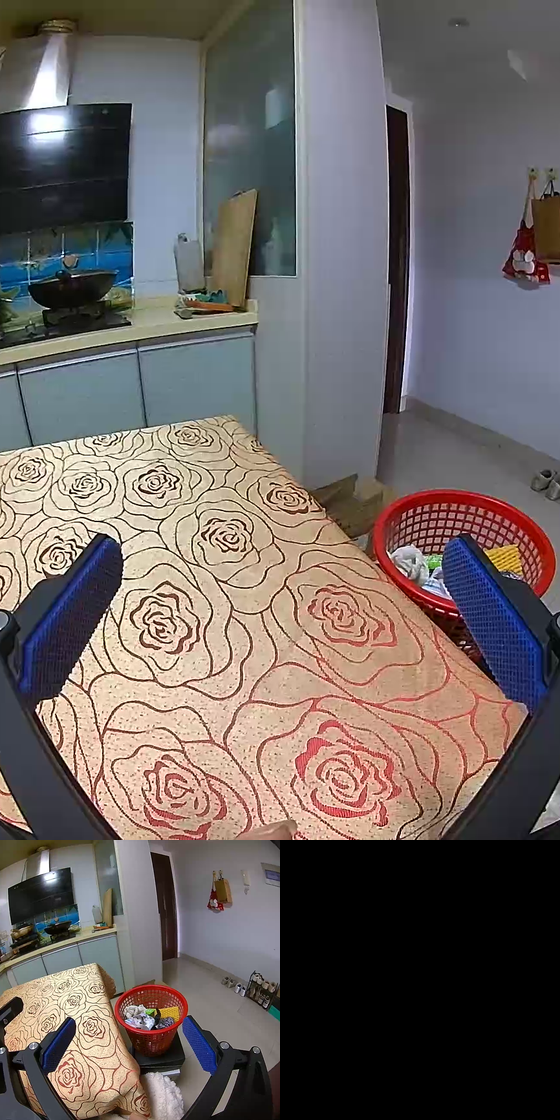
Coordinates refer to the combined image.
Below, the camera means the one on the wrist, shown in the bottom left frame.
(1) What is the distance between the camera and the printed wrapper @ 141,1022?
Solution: Approx. 34.6 cm
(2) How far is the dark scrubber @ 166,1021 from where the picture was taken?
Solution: Approx. 35.2 cm
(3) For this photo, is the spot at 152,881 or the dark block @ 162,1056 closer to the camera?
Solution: The dark block @ 162,1056
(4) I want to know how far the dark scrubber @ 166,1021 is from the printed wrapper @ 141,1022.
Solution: Approx. 6.9 cm
